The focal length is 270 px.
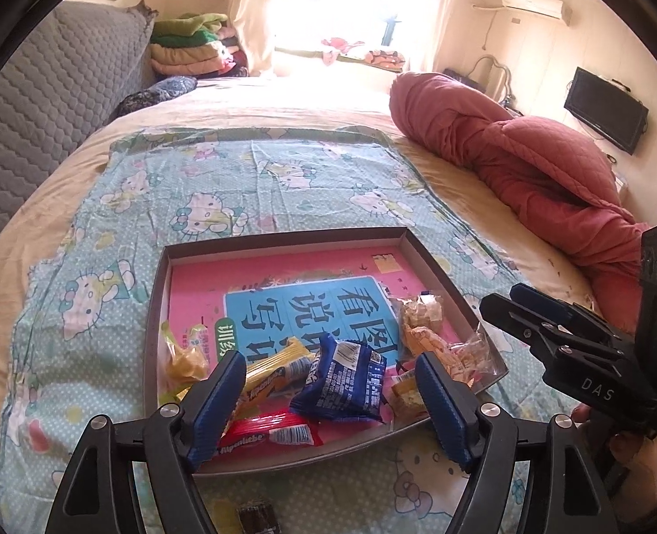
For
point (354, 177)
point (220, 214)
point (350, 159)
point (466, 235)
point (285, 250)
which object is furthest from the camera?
point (350, 159)

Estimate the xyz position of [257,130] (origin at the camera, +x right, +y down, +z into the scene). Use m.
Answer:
(-0.165, -0.321, 0.569)

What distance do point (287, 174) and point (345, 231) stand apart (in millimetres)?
205

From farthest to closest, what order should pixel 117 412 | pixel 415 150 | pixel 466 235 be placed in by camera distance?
pixel 415 150, pixel 466 235, pixel 117 412

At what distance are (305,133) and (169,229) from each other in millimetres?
428

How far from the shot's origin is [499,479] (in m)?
0.042

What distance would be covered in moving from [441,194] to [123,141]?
0.723 metres

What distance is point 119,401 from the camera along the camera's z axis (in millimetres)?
159

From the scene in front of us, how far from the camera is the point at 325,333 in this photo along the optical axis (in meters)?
0.249

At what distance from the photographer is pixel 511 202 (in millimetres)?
608

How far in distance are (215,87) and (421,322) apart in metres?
1.396

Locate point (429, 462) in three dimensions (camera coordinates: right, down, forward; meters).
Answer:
(0.084, 0.160, 0.171)

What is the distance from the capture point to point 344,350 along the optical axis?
0.659ft

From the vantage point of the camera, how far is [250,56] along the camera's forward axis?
1.692 m

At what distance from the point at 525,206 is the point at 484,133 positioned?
222mm

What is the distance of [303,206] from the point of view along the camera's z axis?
40.3 cm

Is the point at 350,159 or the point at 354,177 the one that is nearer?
the point at 354,177

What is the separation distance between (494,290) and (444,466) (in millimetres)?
275

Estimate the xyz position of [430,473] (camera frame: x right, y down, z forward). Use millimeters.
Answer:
(83, 167, 164)

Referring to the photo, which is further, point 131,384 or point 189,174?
point 189,174

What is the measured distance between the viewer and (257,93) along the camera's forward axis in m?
0.980

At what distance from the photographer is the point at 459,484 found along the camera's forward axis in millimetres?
155

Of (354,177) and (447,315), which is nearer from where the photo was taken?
(447,315)
